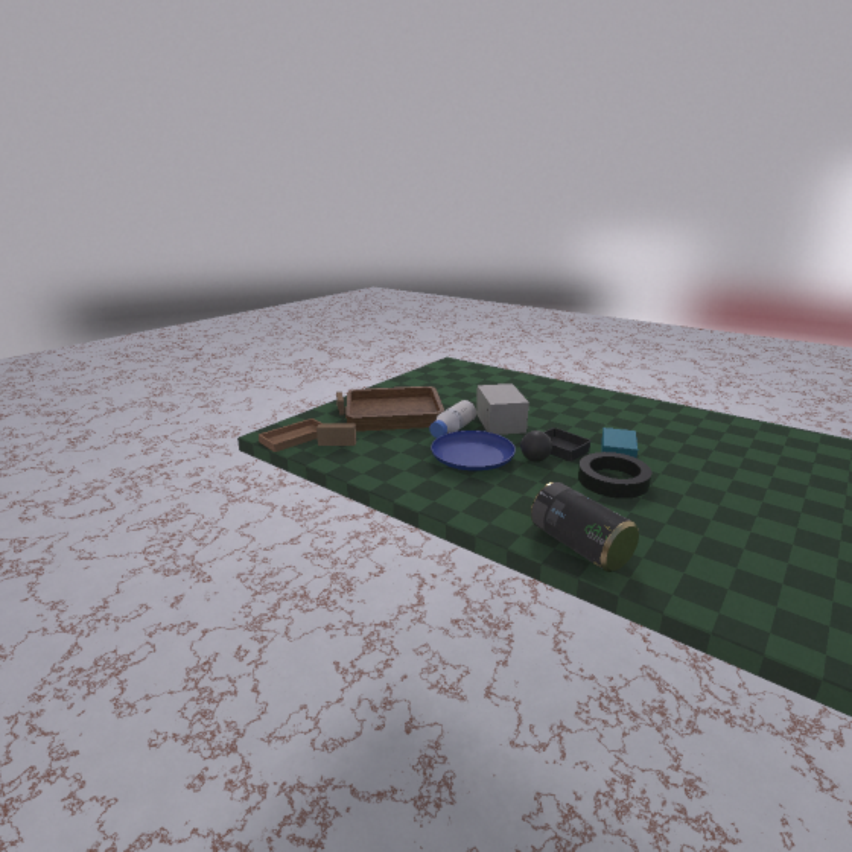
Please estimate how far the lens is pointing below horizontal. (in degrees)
about 23°
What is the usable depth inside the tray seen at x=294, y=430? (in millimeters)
about 12mm
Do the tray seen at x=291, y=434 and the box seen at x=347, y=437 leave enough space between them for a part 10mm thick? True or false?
true
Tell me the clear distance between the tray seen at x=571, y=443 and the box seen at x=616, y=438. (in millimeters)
about 20mm
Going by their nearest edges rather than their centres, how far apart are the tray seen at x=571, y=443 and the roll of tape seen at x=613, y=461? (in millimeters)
about 31mm
